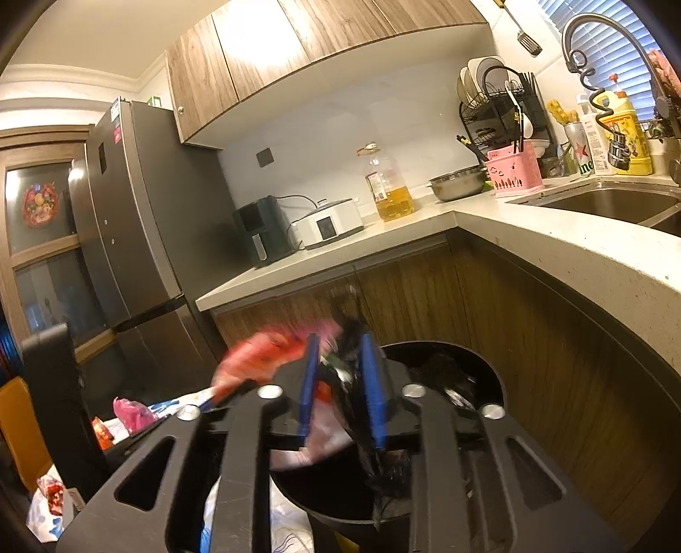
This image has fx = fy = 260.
[INFO] point (402, 125) distance from the fridge located at (141, 238) (m): 1.270
[INFO] est. distance the red bag located at (264, 357) to point (439, 282) (m): 0.690
[INFO] camera-nearest of the fridge located at (141, 238) and the red bag located at (264, 357): red bag
[INFO] sensor-to-point (450, 265) distance (m): 0.740
[INFO] farthest of point (402, 125) and point (130, 288): point (402, 125)
[INFO] distance camera to point (467, 89) (m): 0.781
[INFO] point (219, 247) or point (439, 282) in front: point (439, 282)
